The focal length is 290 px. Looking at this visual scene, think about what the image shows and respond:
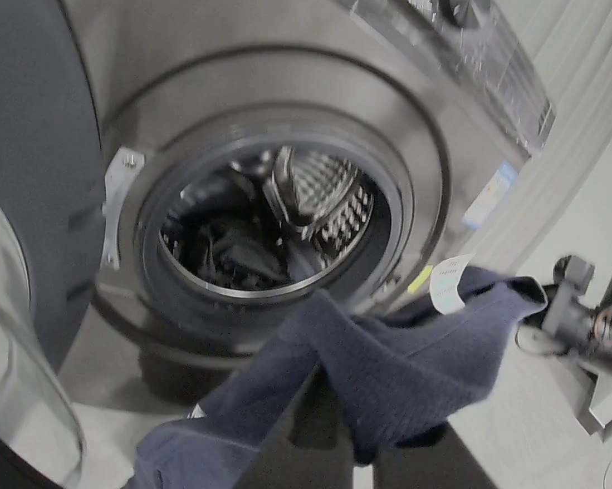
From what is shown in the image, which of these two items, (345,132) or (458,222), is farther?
(458,222)

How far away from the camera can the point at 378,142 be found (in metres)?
0.28

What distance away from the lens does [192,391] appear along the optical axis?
0.49 metres

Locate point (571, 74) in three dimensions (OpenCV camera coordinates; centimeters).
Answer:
(131.5, -80.5, 88.5)

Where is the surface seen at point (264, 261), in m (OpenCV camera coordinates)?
(-0.072, 0.031, 0.517)

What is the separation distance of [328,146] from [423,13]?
0.482 ft

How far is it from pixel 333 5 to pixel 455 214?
321 mm

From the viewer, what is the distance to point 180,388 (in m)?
0.47

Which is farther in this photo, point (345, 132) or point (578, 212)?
point (578, 212)

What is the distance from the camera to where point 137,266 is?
294 mm

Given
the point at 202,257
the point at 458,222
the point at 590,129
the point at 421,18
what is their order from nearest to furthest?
1. the point at 421,18
2. the point at 458,222
3. the point at 202,257
4. the point at 590,129

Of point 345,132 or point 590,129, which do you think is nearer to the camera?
point 345,132

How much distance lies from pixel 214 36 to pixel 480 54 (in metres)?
0.25

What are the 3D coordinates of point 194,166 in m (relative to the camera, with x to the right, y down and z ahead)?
(-0.097, -0.064, 0.238)

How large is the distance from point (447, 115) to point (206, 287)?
401mm

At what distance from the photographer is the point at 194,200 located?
0.59m

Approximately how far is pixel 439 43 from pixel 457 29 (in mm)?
23

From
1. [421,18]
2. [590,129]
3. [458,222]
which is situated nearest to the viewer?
[421,18]

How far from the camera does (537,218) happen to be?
5.677 feet

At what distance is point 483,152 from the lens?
31.1cm

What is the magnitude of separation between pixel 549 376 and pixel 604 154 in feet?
5.97

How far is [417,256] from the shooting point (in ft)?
1.40

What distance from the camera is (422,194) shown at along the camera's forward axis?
343mm
